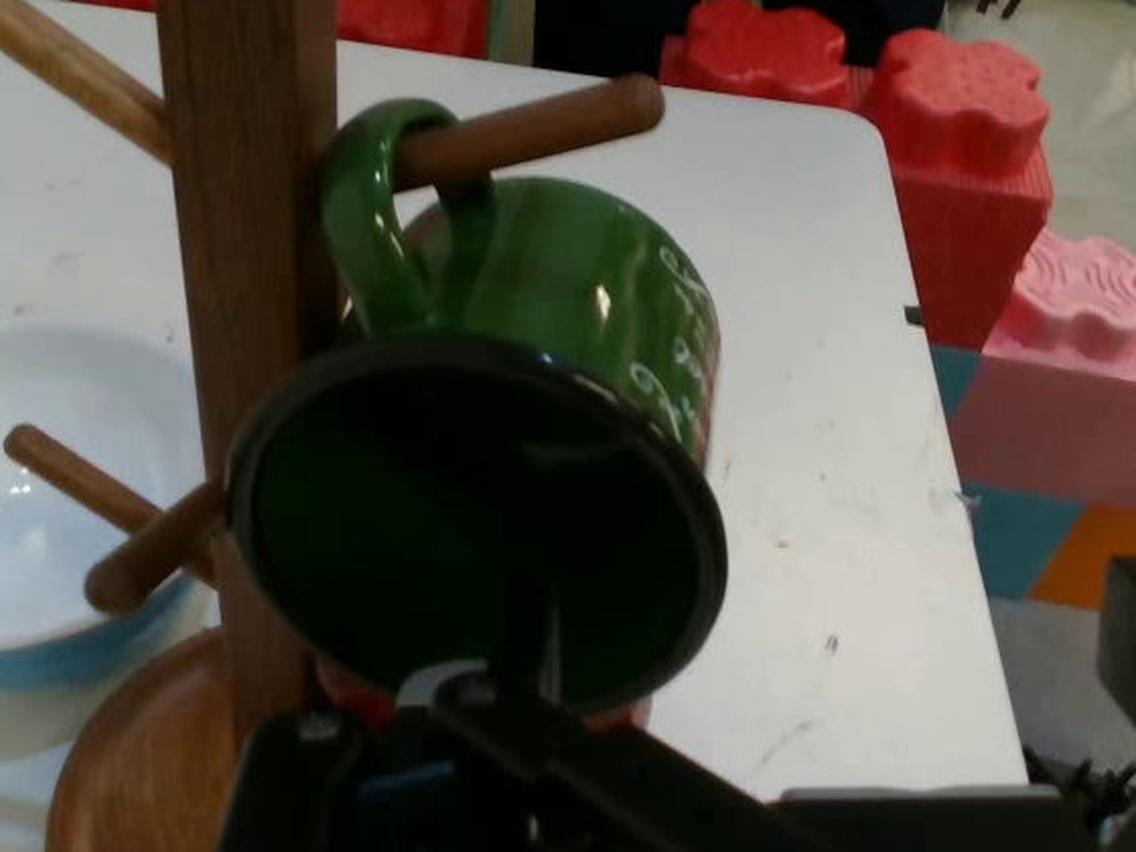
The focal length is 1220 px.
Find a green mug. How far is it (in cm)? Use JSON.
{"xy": [489, 457], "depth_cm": 27.6}
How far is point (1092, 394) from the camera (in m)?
1.047
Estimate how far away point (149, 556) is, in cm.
21.1
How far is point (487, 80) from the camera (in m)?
0.770
